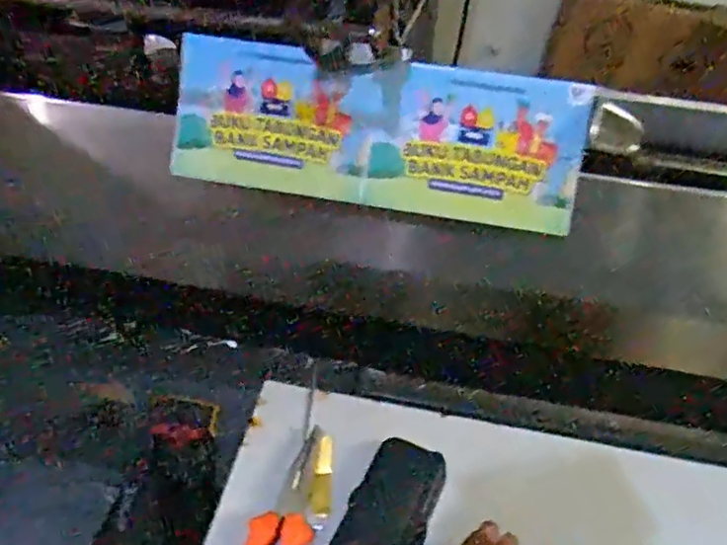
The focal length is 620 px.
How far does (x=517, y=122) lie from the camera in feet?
1.511

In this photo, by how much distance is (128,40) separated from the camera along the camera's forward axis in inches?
19.60

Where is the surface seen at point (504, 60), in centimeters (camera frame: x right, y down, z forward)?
(22.6, -34.1, 100.2)

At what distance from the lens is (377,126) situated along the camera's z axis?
1.545 feet

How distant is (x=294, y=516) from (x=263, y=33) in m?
0.349

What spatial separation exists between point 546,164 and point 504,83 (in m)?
0.067

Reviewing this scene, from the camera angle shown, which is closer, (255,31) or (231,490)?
(231,490)

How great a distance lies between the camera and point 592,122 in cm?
45.1

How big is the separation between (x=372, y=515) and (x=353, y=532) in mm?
17

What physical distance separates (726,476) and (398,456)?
0.793 feet

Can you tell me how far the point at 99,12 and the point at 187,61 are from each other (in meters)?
0.080

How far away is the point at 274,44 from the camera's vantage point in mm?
475

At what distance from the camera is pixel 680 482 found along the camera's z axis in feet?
1.502

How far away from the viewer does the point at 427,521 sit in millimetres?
412

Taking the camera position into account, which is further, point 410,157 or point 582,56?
point 582,56

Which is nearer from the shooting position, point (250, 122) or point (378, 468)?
point (378, 468)

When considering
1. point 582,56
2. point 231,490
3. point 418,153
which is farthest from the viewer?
point 582,56

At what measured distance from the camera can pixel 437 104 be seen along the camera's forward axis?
1.525 ft

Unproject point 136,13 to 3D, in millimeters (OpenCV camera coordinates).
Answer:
(-177, -202, 486)

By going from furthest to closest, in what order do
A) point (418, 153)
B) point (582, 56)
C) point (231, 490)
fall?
point (582, 56) > point (418, 153) > point (231, 490)

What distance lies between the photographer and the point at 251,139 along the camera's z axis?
0.492 m

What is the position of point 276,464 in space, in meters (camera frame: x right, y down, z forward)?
(-0.061, 0.134, 0.434)

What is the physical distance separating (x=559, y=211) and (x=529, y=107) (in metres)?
0.080
